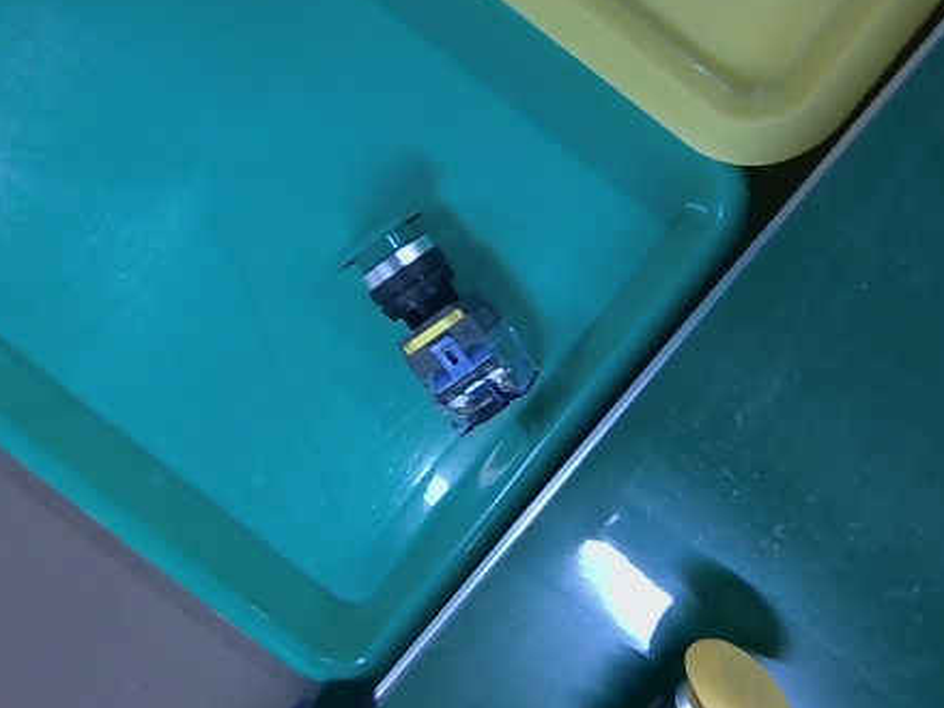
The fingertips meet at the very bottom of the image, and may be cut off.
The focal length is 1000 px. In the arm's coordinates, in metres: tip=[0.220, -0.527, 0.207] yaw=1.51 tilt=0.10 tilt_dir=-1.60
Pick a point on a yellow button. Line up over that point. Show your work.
Yellow button: at (740, 700)
Going straight down, the gripper lands at: (688, 468)
Error right in the picture ≈ 0.015 m
Error up in the picture ≈ -0.064 m
Picture right, in the arm's axes = (cos(yaw), sin(yaw)) = (cos(1.51), sin(1.51)) = (0.061, 0.998)
Picture up, in the arm's axes = (-sin(yaw), cos(yaw)) = (-0.998, 0.061)
Move = error right × picture right + error up × picture up = 0.015 × (0.061, 0.998) + (-0.064) × (-0.998, 0.061) = (0.065, 0.011) m
New position = tip + move = (0.220, -0.527) + (0.065, 0.011) = (0.285, -0.516) m
Distance to move = √(0.065² + 0.011²) = 0.066 m
Lined up before the move (within 0.02 m)? 0.066 ≥ 0.02, so no
